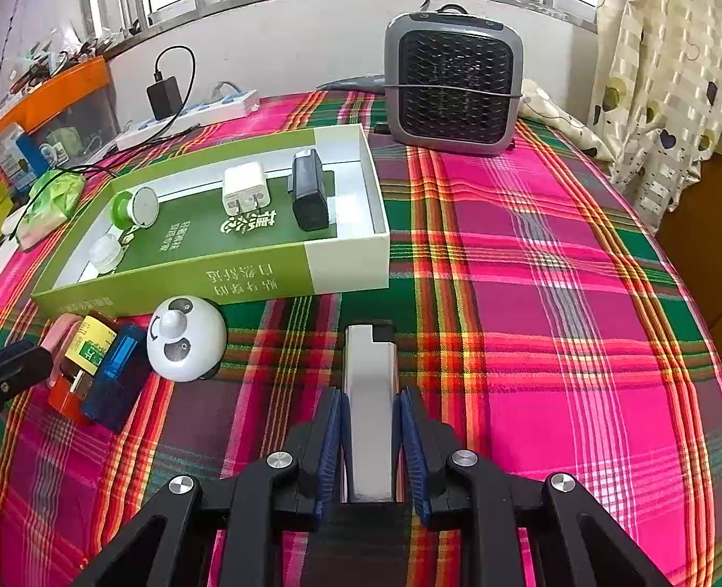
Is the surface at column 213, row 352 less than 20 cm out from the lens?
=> yes
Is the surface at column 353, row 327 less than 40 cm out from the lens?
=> yes
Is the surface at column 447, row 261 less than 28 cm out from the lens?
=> yes
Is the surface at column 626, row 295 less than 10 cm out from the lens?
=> no
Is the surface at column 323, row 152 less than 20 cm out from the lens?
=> no
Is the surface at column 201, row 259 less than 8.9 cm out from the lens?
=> no
